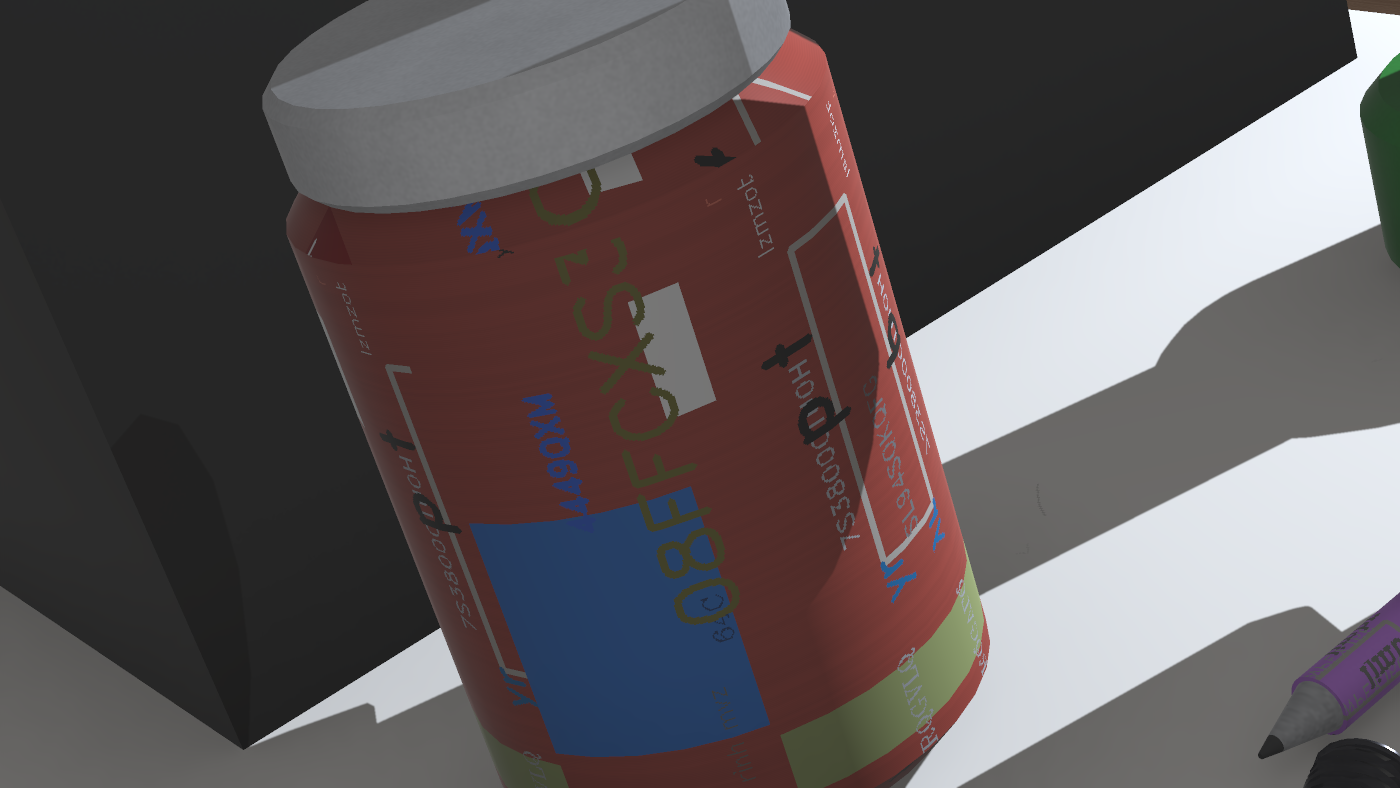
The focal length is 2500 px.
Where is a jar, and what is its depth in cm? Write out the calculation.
Pixel: (634, 386)
Edge pixels: (377, 465), (899, 316)
Apparent size = sqrt((899 - 377)^2 + (465 - 316)^2) = 543 px
Physical size ≈ 7.7 cm
Distance from the camera = focal length * physical size / apparent size = 2500 * 7.7 / 543 = 35.5 cm
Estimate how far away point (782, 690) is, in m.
0.346
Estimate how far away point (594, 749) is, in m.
0.352
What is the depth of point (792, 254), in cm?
33.1
